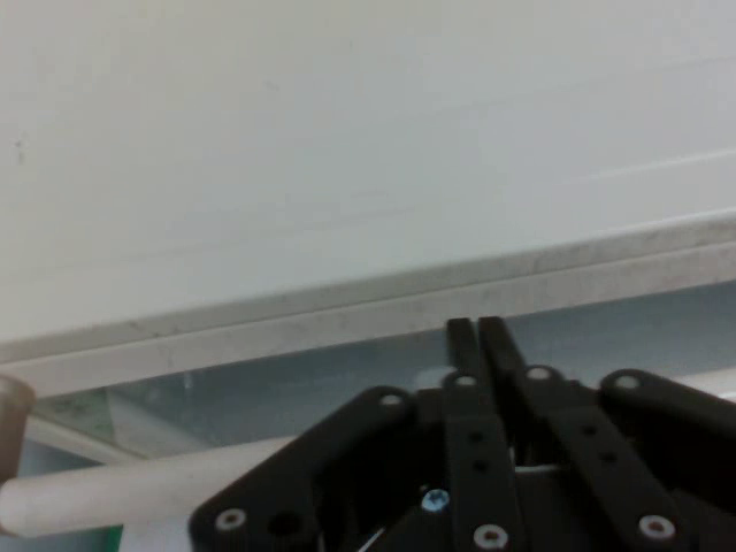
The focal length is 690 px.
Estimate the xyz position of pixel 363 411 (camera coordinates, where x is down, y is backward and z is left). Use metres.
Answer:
(0.027, -0.136, 0.001)

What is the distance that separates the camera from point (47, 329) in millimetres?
198

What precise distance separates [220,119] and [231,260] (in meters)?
0.052

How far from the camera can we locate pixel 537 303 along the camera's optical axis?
0.211 metres

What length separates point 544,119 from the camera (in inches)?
8.07

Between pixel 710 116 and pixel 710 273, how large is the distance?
4.5 centimetres

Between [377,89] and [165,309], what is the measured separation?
0.094 metres

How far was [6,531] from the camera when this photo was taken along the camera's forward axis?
8.09 inches

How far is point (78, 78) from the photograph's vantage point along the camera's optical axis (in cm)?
23.9

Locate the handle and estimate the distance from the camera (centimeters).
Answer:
(116, 489), 20.6 centimeters

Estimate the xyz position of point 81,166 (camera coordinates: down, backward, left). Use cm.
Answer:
(-3.5, -22.3, 9.1)

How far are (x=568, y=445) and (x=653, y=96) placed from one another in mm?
130

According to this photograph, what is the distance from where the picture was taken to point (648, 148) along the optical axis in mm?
196

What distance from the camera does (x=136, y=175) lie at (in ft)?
0.714

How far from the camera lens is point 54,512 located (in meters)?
0.199
